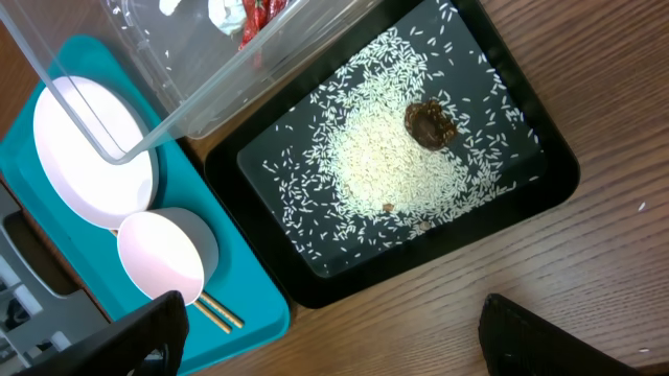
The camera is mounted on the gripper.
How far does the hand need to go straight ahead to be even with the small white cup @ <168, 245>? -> 276 millimeters
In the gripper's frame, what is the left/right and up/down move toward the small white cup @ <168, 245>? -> left: 203 millimeters and down: 169 millimeters
